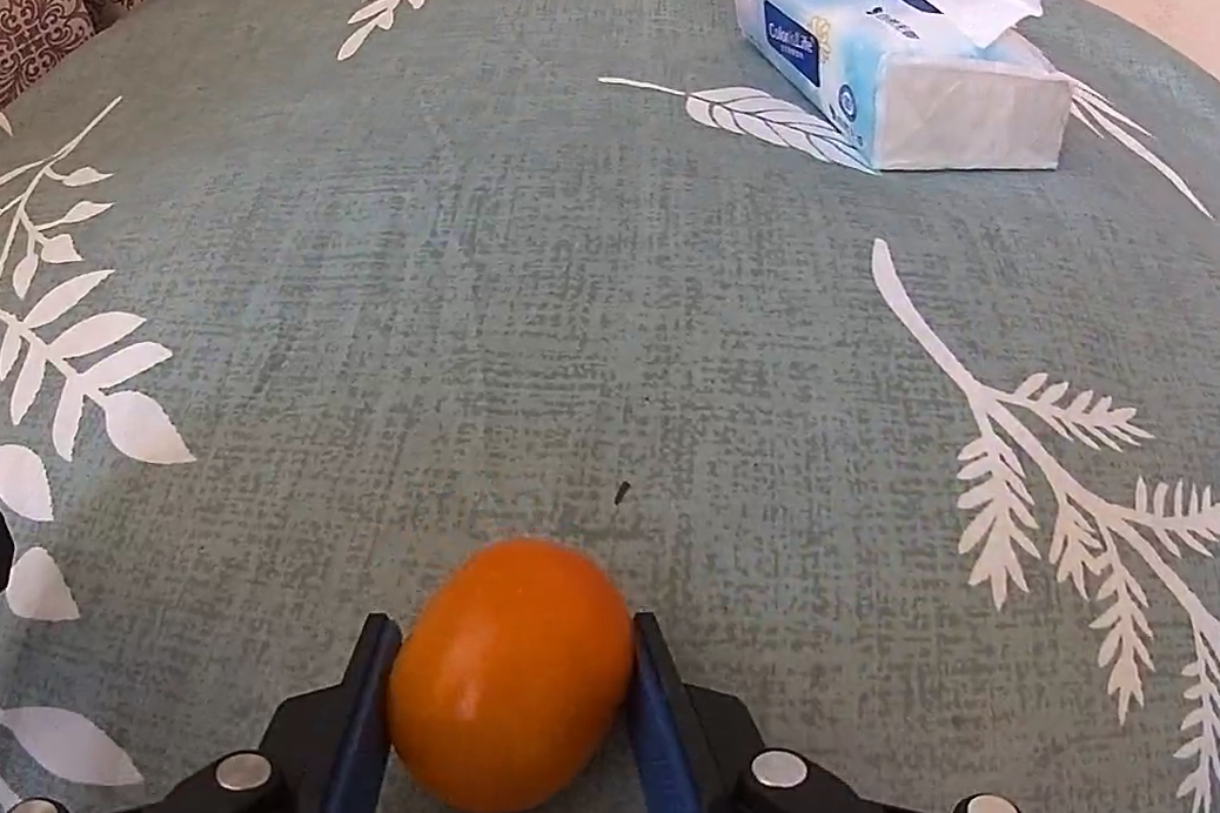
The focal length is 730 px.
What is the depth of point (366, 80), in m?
0.273
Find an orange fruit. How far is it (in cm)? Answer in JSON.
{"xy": [509, 679], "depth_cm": 9.3}
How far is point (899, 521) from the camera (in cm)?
13.4
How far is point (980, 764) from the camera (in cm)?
10.3
